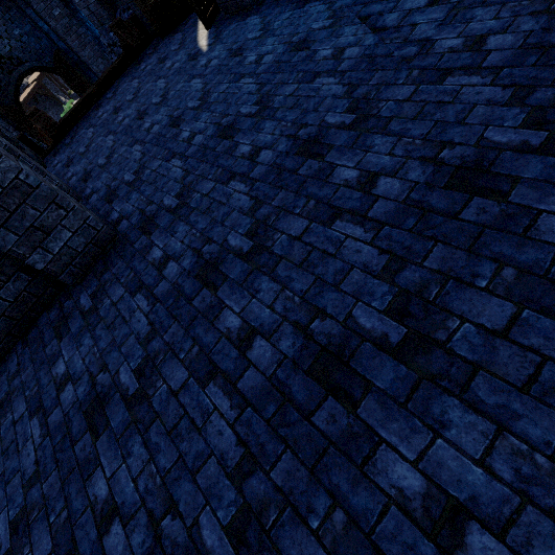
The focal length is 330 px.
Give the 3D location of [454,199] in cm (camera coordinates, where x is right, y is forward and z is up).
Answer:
(113, 213, 50)

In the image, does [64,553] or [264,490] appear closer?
[264,490]

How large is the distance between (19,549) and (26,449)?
793 millimetres

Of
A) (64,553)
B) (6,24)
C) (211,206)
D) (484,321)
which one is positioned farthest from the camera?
(6,24)

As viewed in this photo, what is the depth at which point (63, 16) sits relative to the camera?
1408 cm

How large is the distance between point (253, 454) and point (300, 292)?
1.07m

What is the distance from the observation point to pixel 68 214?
3.76m

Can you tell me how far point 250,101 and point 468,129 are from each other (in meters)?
2.80

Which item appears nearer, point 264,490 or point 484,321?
point 484,321

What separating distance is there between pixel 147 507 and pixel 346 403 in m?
1.46

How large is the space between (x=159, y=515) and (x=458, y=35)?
14.2ft

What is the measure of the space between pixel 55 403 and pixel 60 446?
48 centimetres

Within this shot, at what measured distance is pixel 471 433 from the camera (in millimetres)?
1492

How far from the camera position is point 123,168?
5.31 metres

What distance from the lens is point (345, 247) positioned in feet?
7.77

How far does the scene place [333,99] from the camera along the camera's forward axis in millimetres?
3352

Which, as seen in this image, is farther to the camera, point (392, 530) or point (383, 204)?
point (383, 204)

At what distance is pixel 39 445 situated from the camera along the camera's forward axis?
2967 mm

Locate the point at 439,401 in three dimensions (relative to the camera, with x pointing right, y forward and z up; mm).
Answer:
(790, 1615, -607)

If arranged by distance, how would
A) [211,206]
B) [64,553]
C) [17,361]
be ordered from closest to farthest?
1. [64,553]
2. [211,206]
3. [17,361]

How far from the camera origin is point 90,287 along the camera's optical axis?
3.93 meters

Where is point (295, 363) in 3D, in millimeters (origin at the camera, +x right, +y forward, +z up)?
(113, 2109, -543)

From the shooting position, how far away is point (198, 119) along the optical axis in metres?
4.80
